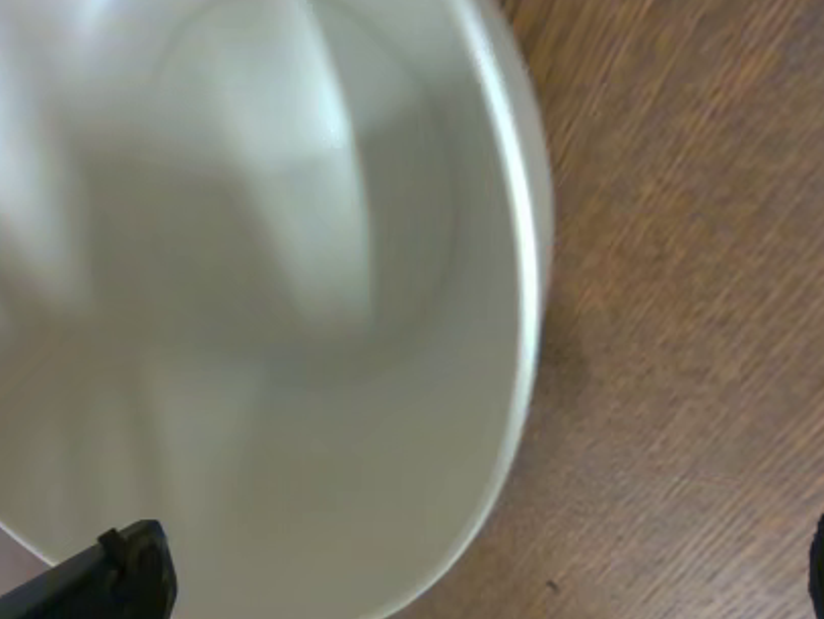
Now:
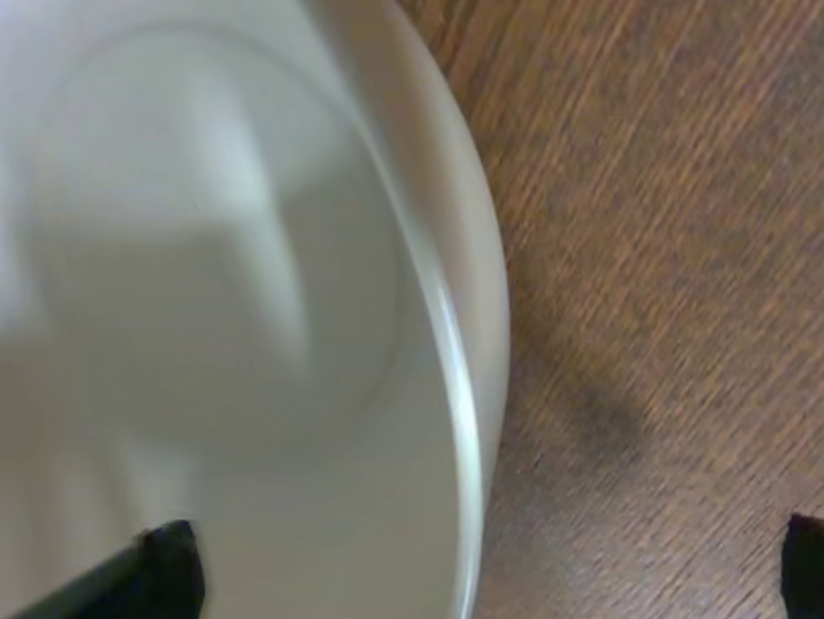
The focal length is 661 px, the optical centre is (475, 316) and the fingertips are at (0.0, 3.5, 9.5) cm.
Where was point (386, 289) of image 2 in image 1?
[445, 217]
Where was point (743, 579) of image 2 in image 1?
[741, 479]
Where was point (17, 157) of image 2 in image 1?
[130, 100]
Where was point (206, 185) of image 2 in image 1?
[294, 124]
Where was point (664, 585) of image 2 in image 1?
[672, 485]
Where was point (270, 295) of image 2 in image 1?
[343, 222]
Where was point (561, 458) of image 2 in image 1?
[586, 370]
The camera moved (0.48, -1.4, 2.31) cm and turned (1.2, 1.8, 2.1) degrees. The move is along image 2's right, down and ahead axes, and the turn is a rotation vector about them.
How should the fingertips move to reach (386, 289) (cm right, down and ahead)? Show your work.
Same point in image 1: (445, 217)
Lens distortion: small
With the camera's turn undone = (445, 217) rotated by (-1.2, -1.8, -2.1) degrees = (421, 232)
Parallax in y = 232 - 289 = -57 px
Pixels from centre = 232 - 316 = -84 px
Depth = (focal length * move down - pixels from centre * move ahead) / parallax = (661 * (-1.4) - (-84) * 2.31) / (-57) = (-925.4 - (-194.04)) / (-57) = -731.36 / (-57) = 12.8 cm
Right of the camera = (x - centre x) * depth / focal length = (386 - 475) * 12.8 / 661 = -1.7 cm
Down from the camera = (y - centre y) * depth / focal length = (289 - 316) * 12.8 / 661 = -0.5 cm
From the fingertips = (right, down, depth) - fingertips = (-1.7, -0.5, 12.8) - (0.0, 3.5, 9.5) = (-1.7, -4.0, 3.3) cm
Between the fingers? no
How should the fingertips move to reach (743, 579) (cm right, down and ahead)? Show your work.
Same point in image 1: (741, 479)
Lens distortion: small
With the camera's turn undone = (741, 479) rotated by (-1.2, -1.8, -2.1) degrees = (724, 482)
Parallax in y = 482 - 579 = -97 px
Pixels from centre = 482 - 316 = 166 px
Depth = (focal length * move down - pixels from centre * move ahead) / parallax = (661 * (-1.4) - 166 * 2.31) / (-97) = (-925.4 - 383.46) / (-97) = -1308.86 / (-97) = 13.5 cm
Right of the camera = (x - centre x) * depth / focal length = (743 - 475) * 13.5 / 661 = 5.5 cm
Down from the camera = (y - centre y) * depth / focal length = (579 - 316) * 13.5 / 661 = 5.4 cm
From the fingertips = (right, down, depth) - fingertips = (5.5, 5.4, 13.5) - (0.0, 3.5, 9.5) = (5.5, 1.9, 4.0) cm
Between the fingers? no
